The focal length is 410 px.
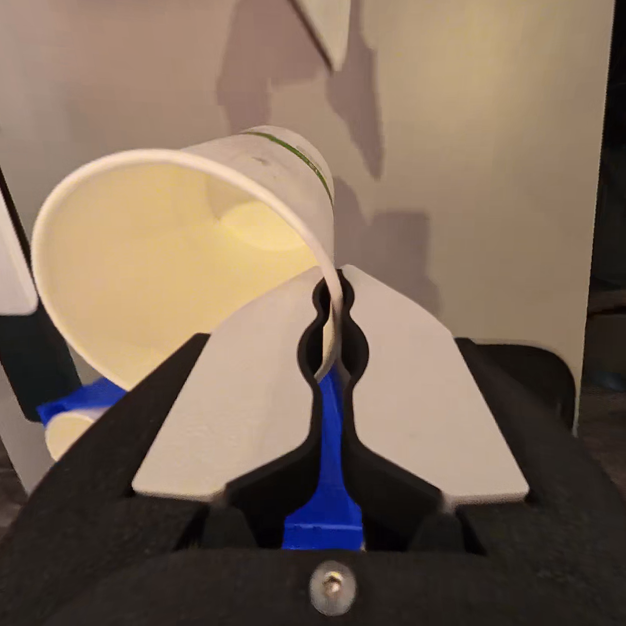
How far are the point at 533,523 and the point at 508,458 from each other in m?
0.01

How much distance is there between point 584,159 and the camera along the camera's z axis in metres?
0.31

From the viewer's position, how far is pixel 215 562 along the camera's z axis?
0.176 feet

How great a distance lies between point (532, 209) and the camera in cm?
33.1

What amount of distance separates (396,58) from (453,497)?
346mm

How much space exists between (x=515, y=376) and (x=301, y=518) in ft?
0.94

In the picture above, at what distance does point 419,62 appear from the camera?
313 mm

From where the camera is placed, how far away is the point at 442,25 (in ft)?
0.98

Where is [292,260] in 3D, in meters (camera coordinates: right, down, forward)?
(-0.008, -0.024, 0.184)

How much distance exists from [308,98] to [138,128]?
0.17 meters

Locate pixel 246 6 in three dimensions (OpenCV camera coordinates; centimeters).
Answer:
(-5.2, -25.2, 33.3)

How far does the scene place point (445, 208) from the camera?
35.0cm

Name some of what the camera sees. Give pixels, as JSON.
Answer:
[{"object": "green band", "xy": [298, 153]}]

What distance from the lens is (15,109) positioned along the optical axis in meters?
0.43

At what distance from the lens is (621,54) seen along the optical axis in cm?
37.8
